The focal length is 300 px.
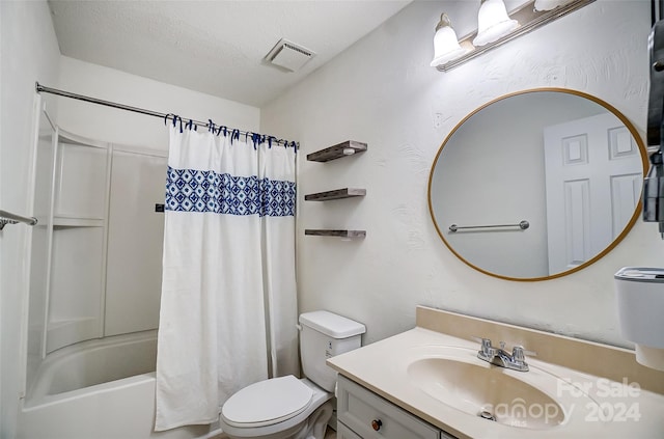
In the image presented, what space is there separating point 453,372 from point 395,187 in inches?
34.1

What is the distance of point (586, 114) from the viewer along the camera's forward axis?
96 centimetres

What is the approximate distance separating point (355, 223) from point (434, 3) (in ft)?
3.83

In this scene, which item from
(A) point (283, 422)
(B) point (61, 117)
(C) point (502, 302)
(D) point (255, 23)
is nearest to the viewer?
(C) point (502, 302)

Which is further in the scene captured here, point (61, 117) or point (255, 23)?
point (61, 117)

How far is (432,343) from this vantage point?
1199 mm

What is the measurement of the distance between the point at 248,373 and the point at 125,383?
67cm

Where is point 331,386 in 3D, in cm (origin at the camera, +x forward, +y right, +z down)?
(168, 0, 95)

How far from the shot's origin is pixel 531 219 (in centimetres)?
109

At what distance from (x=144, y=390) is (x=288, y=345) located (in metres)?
0.88

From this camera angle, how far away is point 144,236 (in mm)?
2318

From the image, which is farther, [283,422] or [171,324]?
[171,324]

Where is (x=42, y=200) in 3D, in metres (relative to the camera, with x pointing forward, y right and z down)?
(1.70, -1.66, -0.11)

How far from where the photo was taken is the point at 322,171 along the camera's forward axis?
208 centimetres

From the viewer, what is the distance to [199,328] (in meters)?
1.78

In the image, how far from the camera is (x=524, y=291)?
3.60ft

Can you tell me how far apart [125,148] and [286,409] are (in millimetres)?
2132

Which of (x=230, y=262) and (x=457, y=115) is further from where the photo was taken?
(x=230, y=262)

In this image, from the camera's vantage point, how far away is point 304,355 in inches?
72.9

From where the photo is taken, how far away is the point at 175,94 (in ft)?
8.01

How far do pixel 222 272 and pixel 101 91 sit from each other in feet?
5.28

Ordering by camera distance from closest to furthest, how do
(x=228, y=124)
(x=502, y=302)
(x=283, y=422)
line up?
1. (x=502, y=302)
2. (x=283, y=422)
3. (x=228, y=124)

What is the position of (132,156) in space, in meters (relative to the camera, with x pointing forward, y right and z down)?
(2.27, -1.53, -0.48)
